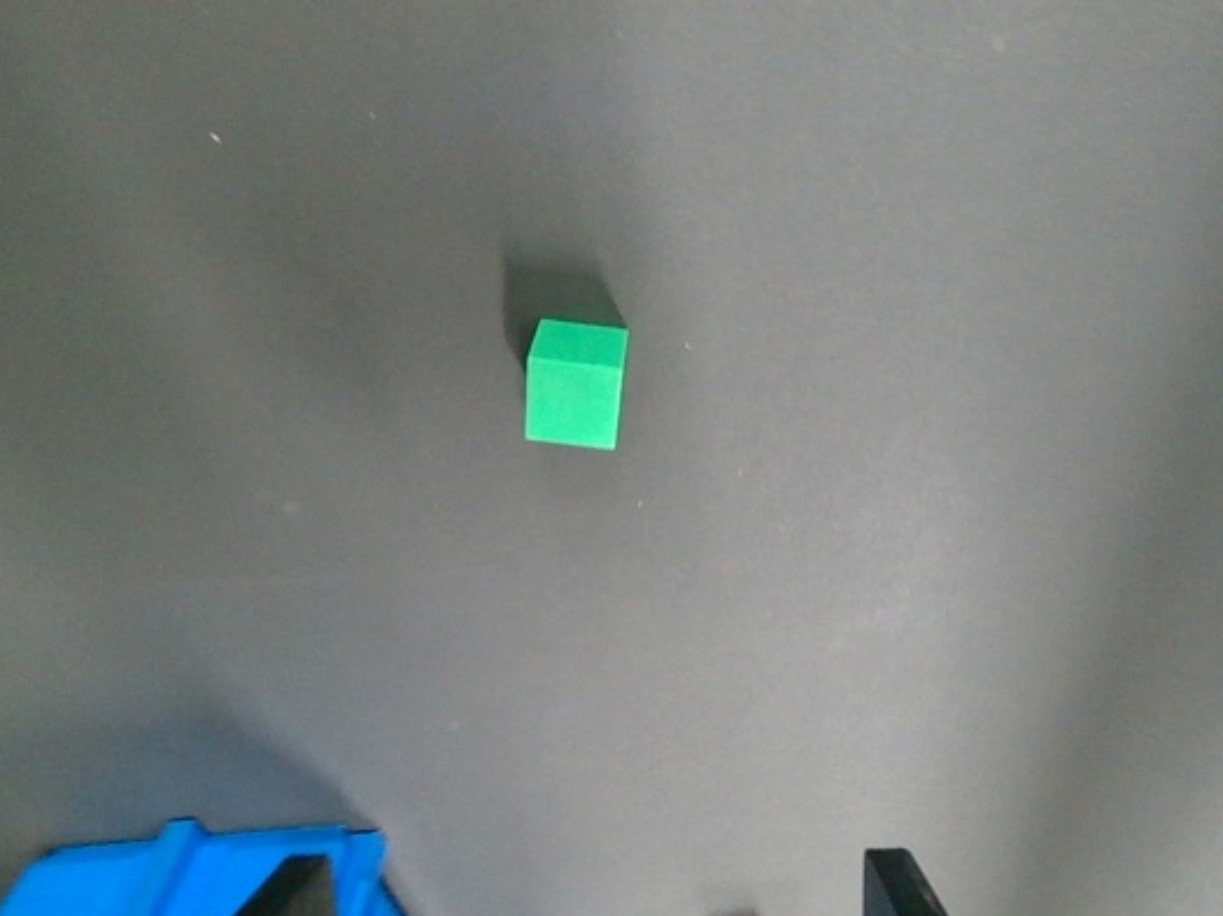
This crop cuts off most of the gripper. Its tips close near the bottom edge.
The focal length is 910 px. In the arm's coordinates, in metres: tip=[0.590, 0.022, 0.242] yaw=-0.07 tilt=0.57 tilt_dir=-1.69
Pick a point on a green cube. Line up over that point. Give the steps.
Green cube: at (571, 385)
Spot straight below the gripper: (649, 347)
Error right in the image ≈ -0.028 m
Error up in the image ≈ -0.001 m
Image right, in the arm's axes = (cos(yaw), sin(yaw)) = (cos(-0.07), sin(-0.07)) = (0.998, -0.070)
Image up, in the arm's axes = (-sin(yaw), cos(yaw)) = (0.070, 0.998)
Move = error right * image right + error up * image up = -0.028 * (0.998, -0.070) + (-0.001) * (0.070, 0.998) = (-0.028, 0.001) m
New position = tip + move = (0.590, 0.022) + (-0.028, 0.001) = (0.562, 0.023) m
Distance to move = sqrt((-0.028)^2 + 0.001^2) = 0.028 m
Lined up before the move (within 0.02 m)? 0.028 >= 0.02, so no
